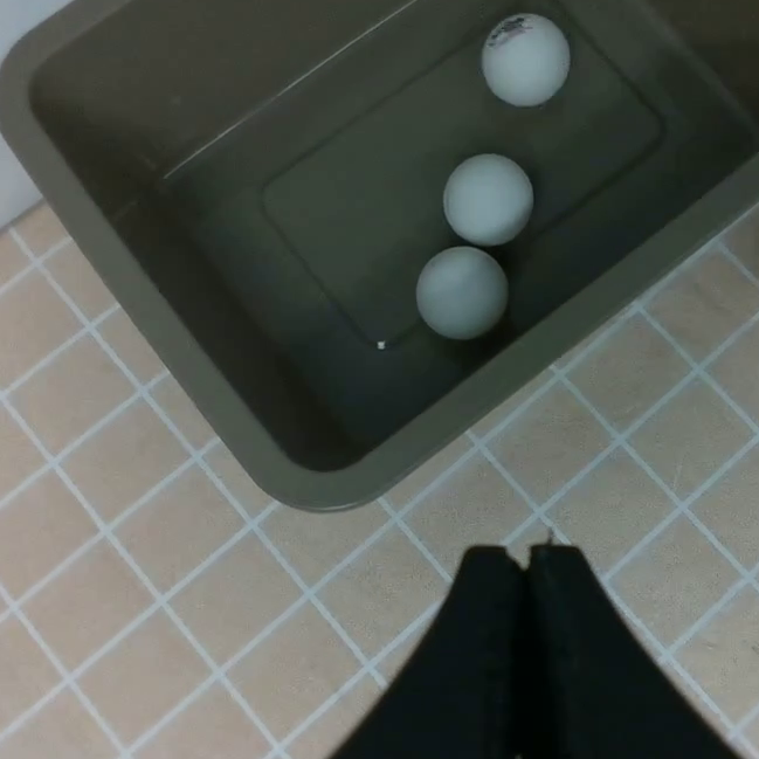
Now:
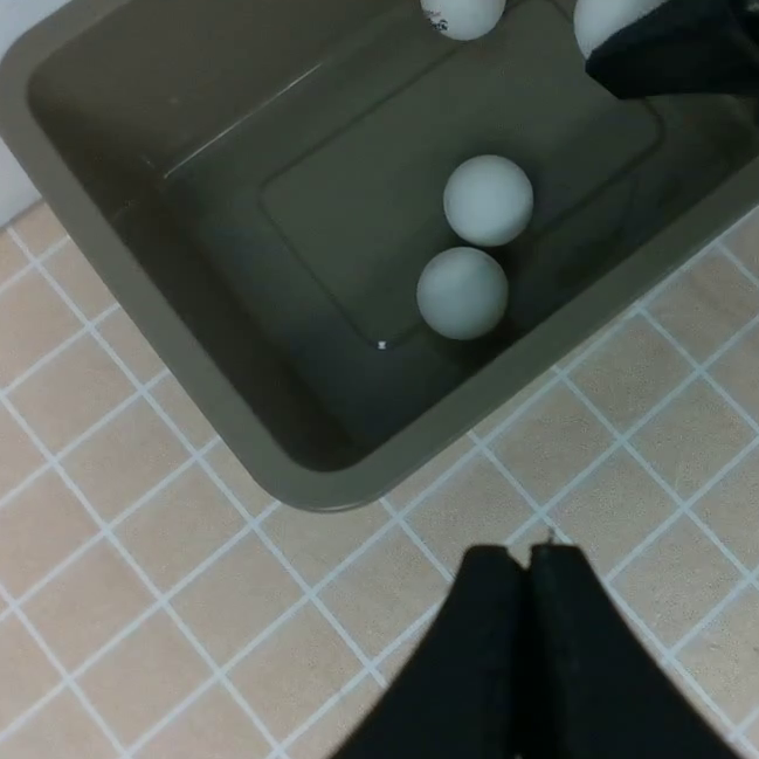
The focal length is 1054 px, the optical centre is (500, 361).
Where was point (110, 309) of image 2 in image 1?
[110, 310]
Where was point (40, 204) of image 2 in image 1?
[41, 204]
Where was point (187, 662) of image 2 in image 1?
[187, 662]
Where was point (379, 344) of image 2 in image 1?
[378, 344]
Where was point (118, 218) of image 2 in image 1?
[117, 219]
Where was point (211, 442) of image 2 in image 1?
[210, 443]
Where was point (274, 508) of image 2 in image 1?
[272, 508]
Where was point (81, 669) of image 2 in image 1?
[81, 669]
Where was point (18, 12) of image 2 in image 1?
[16, 14]
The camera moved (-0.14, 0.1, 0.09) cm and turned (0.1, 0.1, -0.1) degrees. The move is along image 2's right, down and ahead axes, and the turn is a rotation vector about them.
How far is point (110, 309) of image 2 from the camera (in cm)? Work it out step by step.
Match in image 1: (110, 310)
Lens distortion: small
With the camera's turn undone = (110, 310) rotated by (-0.1, -0.1, 0.1) degrees = (108, 311)
Parallax in x = 108 - 110 = -2 px, too small to triangulate
Estimated depth ≈ 47.2 cm
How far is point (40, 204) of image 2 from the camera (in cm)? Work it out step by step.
Match in image 1: (41, 204)
Lens distortion: small
With the camera's turn undone = (41, 204) rotated by (-0.1, -0.1, 0.1) degrees = (39, 205)
Parallax in x = 39 - 40 = -1 px, too small to triangulate
Estimated depth ≈ 48.3 cm
